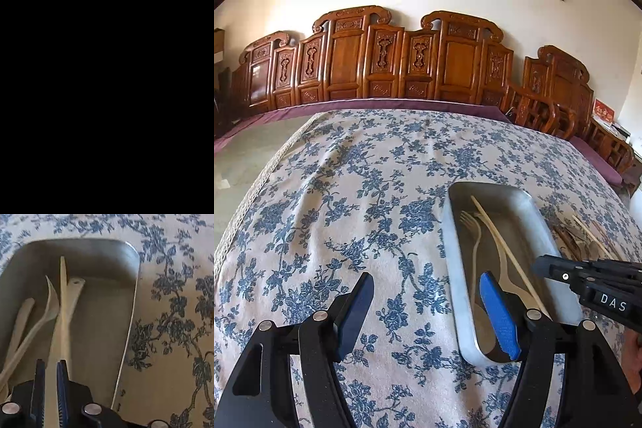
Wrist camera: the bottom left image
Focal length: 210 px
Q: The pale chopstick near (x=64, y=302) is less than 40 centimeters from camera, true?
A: Yes.
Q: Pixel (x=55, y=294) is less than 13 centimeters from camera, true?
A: No.
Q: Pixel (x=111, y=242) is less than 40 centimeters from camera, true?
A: Yes.
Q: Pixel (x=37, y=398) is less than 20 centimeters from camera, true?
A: Yes.
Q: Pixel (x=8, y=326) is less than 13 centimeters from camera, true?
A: No.
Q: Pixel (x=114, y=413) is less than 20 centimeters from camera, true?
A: Yes.
